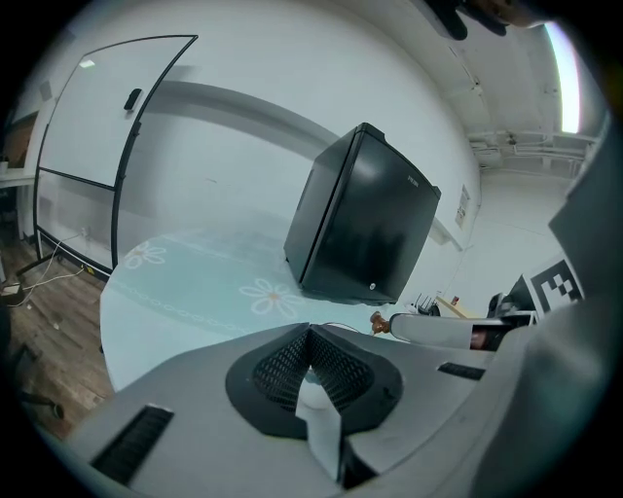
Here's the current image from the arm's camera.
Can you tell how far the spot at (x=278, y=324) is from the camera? Approx. 25 cm.
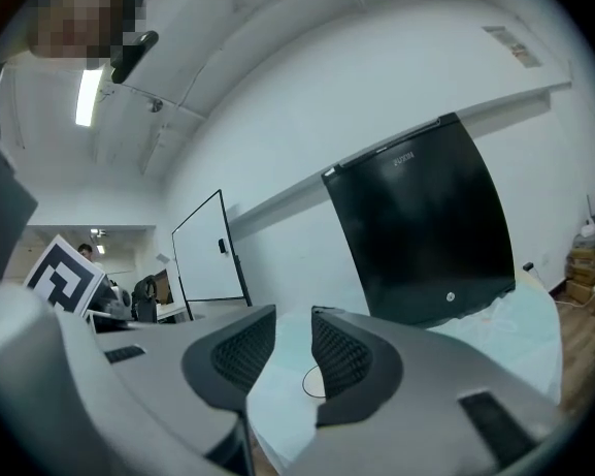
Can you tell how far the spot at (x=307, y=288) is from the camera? Approx. 116 cm.
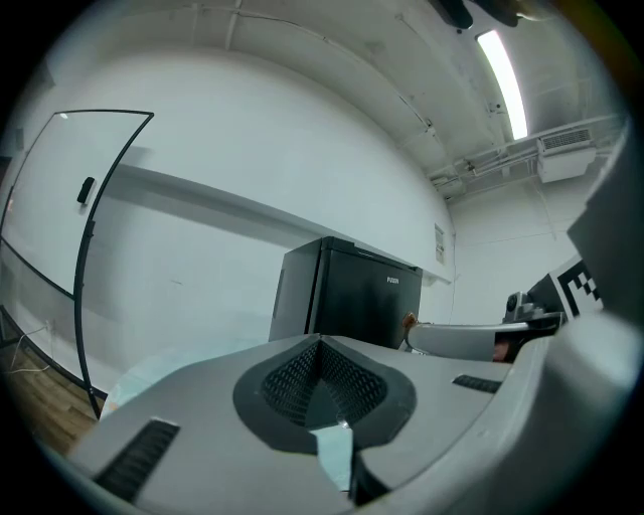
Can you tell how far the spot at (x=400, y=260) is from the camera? Approx. 128 cm.
